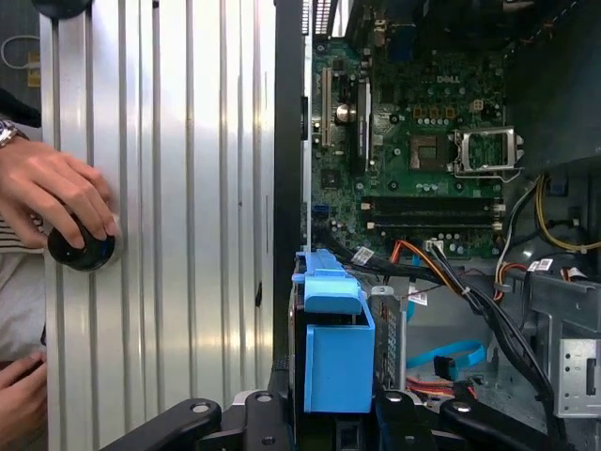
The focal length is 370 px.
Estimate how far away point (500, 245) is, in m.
0.42
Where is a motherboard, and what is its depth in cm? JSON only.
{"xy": [387, 185], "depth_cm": 42.1}
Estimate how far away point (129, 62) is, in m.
0.44
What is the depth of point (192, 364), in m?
0.45
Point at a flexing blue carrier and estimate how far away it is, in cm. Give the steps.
Position in the image: (339, 368)
Edges: (306, 334), (373, 328)
Apparent size = √((373 - 306)² + (334 - 328)²) = 67 px
Actual size ≈ 2.0 cm
Depth = focal length × actual size / apparent size = 370 × 2.0 / 67 = 11.0 cm
